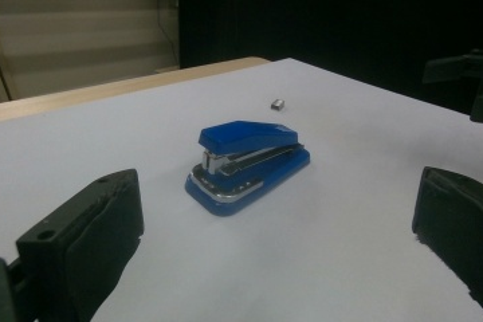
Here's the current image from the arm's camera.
Tell me the distance between the camera and the blue stapler. 0.267 metres.
need width of the blue stapler 0.071 metres.
Report the longest visible dimension of the blue stapler. 0.110 metres.
